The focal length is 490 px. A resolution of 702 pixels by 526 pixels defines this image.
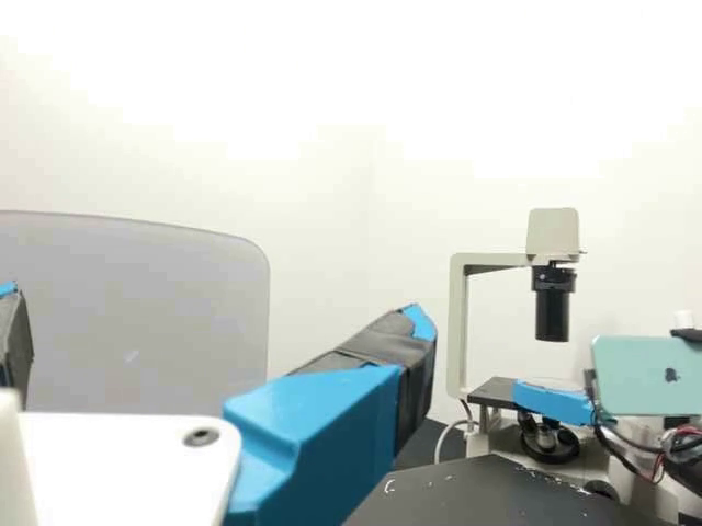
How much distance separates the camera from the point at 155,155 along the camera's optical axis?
38.47 inches

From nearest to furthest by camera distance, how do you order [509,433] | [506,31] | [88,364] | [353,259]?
[88,364]
[509,433]
[506,31]
[353,259]

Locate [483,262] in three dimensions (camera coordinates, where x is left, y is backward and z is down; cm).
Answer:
(-19.5, -71.3, -0.3)

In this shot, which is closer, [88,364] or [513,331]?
[88,364]

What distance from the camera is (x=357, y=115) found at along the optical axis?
1319 mm

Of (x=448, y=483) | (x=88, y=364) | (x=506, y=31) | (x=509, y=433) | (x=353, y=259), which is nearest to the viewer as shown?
(x=88, y=364)

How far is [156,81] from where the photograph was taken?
0.984m

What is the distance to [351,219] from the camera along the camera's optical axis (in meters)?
1.296

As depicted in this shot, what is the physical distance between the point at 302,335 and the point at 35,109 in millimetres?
694

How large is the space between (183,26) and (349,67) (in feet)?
1.462

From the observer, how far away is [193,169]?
3.365 feet

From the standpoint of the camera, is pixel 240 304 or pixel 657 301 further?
pixel 657 301

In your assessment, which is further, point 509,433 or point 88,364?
point 509,433

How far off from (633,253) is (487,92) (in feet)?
1.534

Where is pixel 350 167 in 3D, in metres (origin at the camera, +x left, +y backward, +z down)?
(-0.005, -1.299, -0.260)

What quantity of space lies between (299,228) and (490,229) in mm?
446

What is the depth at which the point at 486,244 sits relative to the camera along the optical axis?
1045 mm

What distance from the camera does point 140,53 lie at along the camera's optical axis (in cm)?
96.9

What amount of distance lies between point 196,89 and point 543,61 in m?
0.706

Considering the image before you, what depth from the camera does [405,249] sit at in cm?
122.6

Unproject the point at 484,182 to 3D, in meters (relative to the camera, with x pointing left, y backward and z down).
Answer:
(-0.293, -1.063, -0.178)

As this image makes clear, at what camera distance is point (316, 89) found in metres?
1.237

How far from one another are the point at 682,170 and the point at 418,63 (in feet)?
2.238
